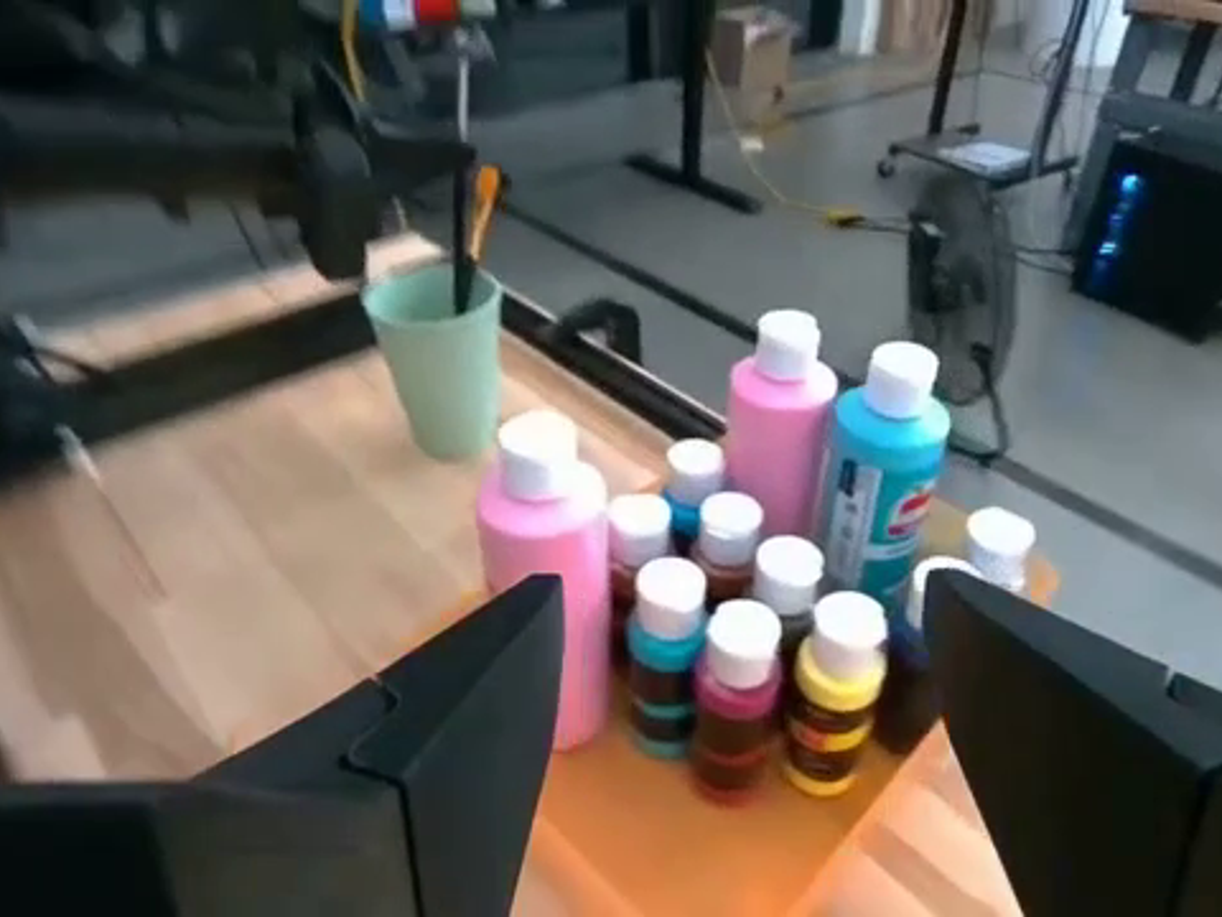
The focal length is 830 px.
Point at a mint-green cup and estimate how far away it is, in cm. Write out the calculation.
Location: (436, 357)
Opposite edges: (432, 266), (432, 457)
Apparent size = 457 - 266 = 191 px
Actual size ~ 12.4 cm
Depth = focal length * actual size / apparent size = 830 * 12.4 / 191 = 53.9 cm
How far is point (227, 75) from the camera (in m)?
0.35
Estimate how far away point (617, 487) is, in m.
0.53
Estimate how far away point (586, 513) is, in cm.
30.4
